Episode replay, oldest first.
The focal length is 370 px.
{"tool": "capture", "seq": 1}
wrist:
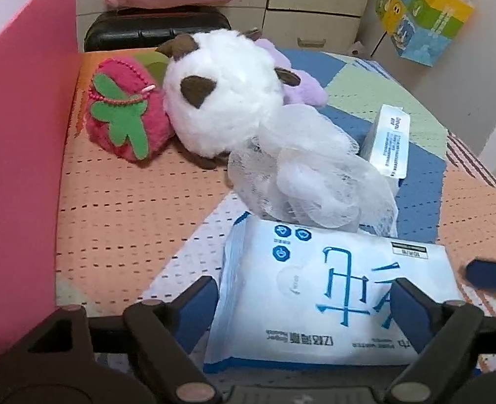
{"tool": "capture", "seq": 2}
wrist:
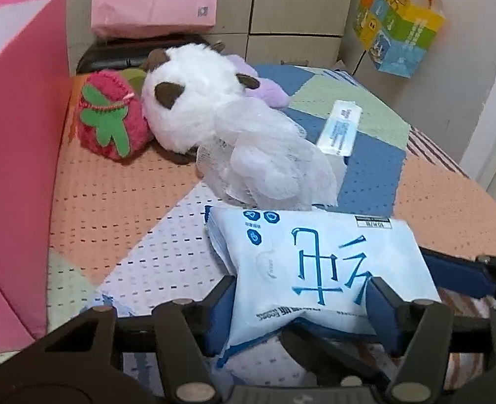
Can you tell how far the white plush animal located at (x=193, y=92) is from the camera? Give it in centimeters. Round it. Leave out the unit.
23
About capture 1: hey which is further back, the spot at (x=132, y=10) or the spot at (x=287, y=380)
spot at (x=132, y=10)
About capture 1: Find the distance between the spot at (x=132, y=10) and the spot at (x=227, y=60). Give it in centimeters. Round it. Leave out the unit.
77
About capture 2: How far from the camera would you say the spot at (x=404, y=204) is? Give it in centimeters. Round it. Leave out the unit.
25
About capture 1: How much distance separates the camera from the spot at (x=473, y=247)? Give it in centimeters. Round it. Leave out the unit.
21
